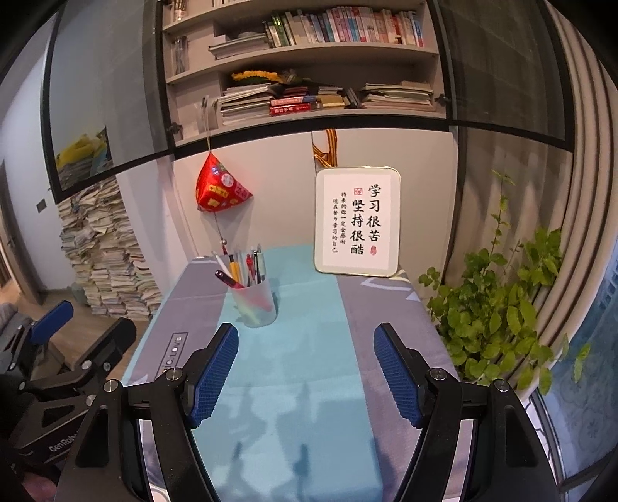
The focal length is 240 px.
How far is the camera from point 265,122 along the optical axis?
67.8cm

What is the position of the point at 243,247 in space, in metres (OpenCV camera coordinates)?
(-0.251, -0.065, 0.912)

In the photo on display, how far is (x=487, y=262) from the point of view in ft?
1.666

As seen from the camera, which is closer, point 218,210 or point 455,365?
point 455,365

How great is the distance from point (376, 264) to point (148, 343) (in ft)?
1.719

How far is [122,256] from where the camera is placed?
97.7 centimetres

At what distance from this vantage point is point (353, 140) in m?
0.696

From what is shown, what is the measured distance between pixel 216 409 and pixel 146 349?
224 mm

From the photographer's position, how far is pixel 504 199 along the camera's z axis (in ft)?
1.327

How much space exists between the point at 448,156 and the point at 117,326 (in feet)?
3.175

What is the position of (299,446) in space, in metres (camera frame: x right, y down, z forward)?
(-0.010, 0.229, 0.233)

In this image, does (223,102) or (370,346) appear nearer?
(370,346)

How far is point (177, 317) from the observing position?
46.1 cm

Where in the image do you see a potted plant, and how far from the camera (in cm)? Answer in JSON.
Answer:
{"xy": [498, 309], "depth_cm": 49.9}

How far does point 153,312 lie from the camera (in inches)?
45.68

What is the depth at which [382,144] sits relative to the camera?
27.47 inches

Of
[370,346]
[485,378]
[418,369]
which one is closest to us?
[418,369]

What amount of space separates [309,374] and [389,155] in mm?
715
